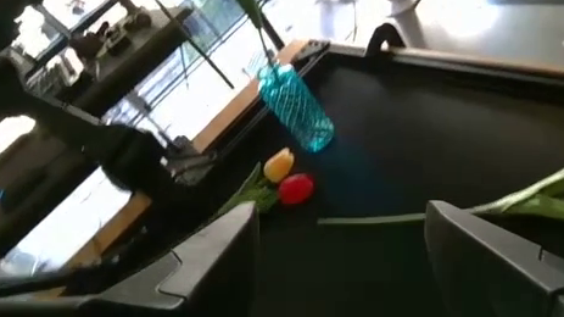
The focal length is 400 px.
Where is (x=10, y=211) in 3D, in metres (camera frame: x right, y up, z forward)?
(-0.597, -0.116, 0.918)

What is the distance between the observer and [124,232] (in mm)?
680

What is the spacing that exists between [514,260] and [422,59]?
525 millimetres

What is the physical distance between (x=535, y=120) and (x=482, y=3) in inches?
78.71

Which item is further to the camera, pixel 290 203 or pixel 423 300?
pixel 290 203

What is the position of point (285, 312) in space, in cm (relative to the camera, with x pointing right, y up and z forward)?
(0.5, -16.0, 41.4)

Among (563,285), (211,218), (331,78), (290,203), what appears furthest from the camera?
(331,78)

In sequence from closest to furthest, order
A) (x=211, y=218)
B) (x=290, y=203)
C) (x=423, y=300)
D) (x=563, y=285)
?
(x=563, y=285)
(x=423, y=300)
(x=290, y=203)
(x=211, y=218)

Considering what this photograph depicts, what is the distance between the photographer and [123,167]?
0.563 m

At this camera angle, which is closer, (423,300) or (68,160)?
(423,300)

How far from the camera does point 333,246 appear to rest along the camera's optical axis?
17.06 inches

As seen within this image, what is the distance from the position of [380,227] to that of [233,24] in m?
3.147

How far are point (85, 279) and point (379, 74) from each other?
531mm

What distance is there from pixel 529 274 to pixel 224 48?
343.1cm

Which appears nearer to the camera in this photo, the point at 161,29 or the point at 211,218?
the point at 211,218

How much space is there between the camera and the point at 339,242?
1.424 feet

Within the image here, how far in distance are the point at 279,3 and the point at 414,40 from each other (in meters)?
1.582

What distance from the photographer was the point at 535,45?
1.624 m

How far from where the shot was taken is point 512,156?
37.7 centimetres

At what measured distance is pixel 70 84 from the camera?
91.0cm

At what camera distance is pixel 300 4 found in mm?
3373

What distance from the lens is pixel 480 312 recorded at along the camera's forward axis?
77 millimetres

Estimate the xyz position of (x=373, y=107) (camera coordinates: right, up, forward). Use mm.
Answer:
(131, 72, 554)
